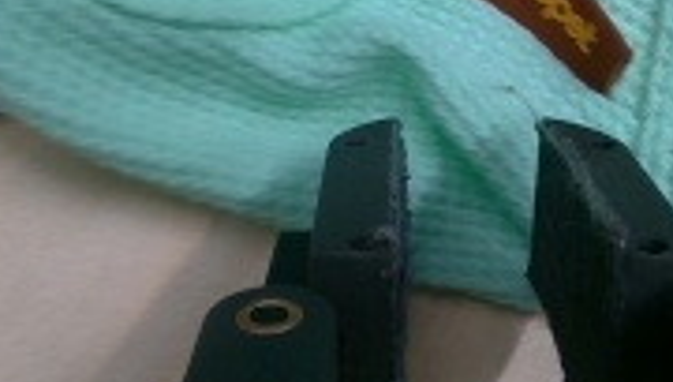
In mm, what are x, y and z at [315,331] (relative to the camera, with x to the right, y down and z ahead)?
(-1, 11, 67)

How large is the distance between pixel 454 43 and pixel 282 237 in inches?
1.30

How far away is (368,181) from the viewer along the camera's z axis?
0.083 meters

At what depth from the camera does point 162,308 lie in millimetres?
110

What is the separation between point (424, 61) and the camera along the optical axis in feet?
0.322

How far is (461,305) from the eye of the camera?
10.0 cm

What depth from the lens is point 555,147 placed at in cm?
8.6

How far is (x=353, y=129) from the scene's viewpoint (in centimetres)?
9.3

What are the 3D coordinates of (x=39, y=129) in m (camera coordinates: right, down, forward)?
(-0.036, -0.008, 0.102)

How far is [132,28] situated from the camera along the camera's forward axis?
9.5 centimetres

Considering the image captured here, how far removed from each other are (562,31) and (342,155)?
0.035 metres

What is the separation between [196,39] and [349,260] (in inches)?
1.52

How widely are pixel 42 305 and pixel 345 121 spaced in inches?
1.82

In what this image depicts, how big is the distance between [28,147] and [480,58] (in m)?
0.062

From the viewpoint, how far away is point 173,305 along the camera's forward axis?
111 mm

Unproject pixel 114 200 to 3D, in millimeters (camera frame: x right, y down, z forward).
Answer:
(-30, 1, 112)

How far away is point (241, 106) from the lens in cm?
10.0
